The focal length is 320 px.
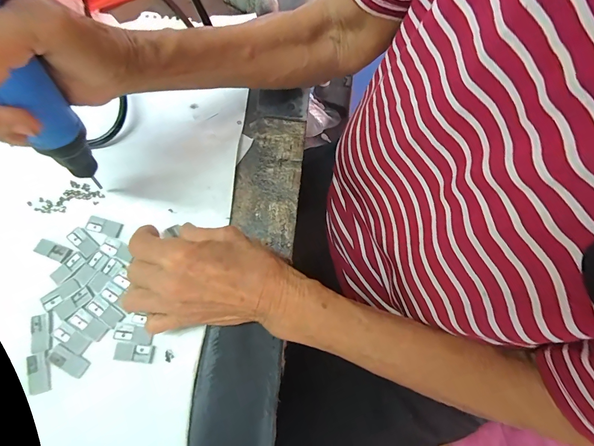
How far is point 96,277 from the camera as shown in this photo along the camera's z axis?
25.8 cm

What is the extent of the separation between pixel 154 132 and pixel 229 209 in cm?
11.0

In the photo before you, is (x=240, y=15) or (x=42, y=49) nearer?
(x=42, y=49)

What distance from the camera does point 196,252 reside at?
0.661 feet

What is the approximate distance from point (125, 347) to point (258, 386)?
0.105 meters

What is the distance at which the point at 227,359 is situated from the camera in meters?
0.233

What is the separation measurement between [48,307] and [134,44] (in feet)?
0.675

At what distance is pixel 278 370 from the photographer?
23.2 cm

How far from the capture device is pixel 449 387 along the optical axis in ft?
0.711

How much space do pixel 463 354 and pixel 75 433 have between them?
272 millimetres

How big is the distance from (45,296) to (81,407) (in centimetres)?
8.9

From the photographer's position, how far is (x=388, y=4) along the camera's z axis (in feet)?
0.748

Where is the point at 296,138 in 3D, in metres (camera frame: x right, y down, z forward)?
(-0.001, -0.083, 0.312)

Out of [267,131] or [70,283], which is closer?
[70,283]

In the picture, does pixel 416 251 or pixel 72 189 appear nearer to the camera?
pixel 416 251

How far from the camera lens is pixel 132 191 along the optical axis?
0.283m

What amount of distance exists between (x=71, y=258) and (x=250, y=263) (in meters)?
0.163

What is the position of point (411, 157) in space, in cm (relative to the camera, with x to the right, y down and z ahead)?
(7.9, -4.5, 22.2)

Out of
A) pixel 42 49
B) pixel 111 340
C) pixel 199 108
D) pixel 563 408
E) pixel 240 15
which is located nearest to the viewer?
pixel 42 49

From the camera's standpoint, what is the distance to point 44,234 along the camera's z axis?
0.888ft

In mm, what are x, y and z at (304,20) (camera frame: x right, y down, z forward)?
(6, -165, 262)

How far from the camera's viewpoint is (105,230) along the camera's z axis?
0.271 m

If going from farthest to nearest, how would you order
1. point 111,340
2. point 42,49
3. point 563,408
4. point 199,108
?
point 199,108 > point 111,340 > point 563,408 > point 42,49
